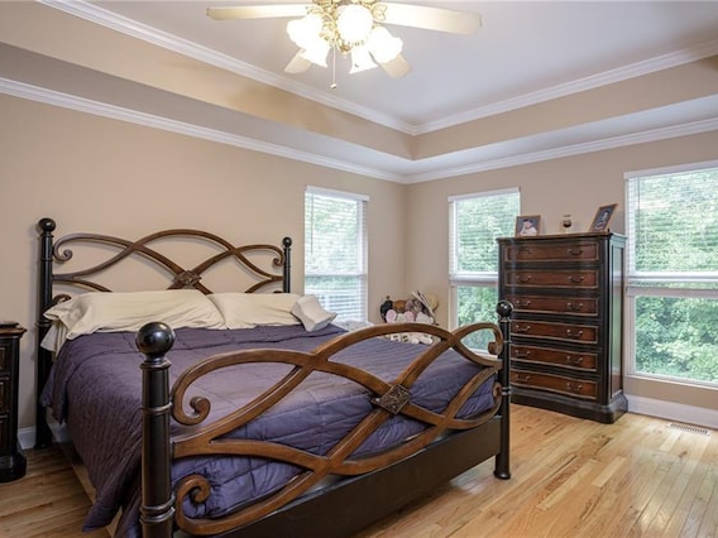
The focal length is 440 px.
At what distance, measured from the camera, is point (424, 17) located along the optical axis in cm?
202

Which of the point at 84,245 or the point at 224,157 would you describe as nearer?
the point at 84,245

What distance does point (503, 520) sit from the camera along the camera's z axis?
2080 mm

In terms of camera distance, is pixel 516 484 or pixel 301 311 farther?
pixel 301 311

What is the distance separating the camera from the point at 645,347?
371cm

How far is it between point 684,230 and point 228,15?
3673mm

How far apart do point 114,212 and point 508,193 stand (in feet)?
11.9

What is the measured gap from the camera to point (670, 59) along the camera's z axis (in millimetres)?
2961

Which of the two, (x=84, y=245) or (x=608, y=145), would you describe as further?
(x=608, y=145)

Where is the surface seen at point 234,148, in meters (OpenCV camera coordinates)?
(-1.10, -1.07, 3.94)

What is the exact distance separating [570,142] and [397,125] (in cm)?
164

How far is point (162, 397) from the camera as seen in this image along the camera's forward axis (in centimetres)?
123

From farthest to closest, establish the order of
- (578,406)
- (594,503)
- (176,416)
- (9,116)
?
1. (578,406)
2. (9,116)
3. (594,503)
4. (176,416)

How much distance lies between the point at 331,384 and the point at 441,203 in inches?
146

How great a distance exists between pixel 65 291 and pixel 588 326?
12.9 feet

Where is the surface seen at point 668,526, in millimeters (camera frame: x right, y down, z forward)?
(1477, 1228, 2029)

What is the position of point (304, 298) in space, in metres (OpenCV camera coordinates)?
(-0.45, 0.24, 3.60)

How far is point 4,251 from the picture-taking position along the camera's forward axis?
113 inches

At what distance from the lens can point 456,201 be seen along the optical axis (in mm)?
5008

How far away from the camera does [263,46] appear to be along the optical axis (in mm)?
2976

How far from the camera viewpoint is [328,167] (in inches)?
184

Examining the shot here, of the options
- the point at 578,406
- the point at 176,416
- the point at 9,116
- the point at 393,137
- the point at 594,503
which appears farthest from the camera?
the point at 393,137

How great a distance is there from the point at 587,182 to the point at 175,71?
3.52 m
